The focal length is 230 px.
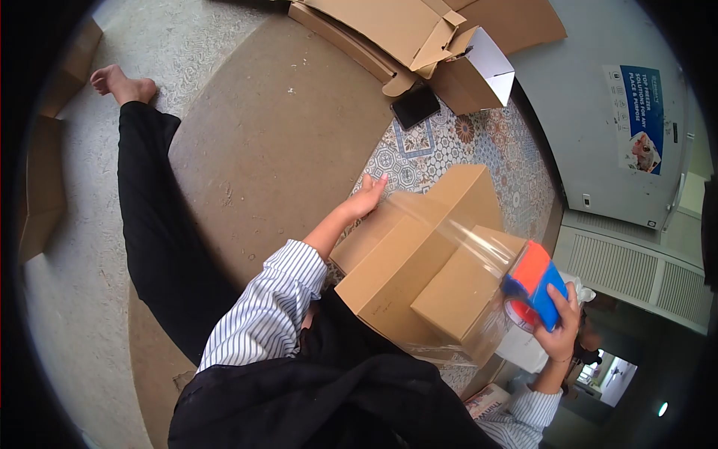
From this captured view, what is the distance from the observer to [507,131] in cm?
76.3

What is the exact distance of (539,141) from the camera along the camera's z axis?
34.30 inches

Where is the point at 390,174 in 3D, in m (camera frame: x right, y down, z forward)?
(0.049, -0.145, 0.550)

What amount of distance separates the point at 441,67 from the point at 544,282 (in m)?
0.535

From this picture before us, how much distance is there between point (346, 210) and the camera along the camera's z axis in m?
0.397

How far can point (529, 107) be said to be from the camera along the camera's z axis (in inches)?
28.24

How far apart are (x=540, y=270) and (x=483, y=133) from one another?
65.3cm

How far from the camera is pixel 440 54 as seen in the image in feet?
1.268

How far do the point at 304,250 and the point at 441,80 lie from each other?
0.547m

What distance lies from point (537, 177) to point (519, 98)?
1.512ft

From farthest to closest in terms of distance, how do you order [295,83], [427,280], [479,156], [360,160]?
[479,156], [360,160], [295,83], [427,280]

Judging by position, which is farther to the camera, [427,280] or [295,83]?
[295,83]

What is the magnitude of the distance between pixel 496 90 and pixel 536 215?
2.796 feet

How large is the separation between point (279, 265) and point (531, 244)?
0.341 meters

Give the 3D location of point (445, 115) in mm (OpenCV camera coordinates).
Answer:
(223, -352, 595)

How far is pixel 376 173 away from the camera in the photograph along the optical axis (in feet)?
1.749

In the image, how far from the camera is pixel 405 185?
574 mm

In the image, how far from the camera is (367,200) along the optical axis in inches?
16.17

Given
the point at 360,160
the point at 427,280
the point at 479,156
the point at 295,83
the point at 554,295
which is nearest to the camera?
the point at 554,295

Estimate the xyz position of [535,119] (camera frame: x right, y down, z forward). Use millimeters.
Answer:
(755, -523, 754)

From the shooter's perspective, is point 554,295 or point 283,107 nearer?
point 554,295

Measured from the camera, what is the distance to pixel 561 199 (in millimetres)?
1220

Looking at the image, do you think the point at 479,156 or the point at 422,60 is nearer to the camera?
the point at 422,60
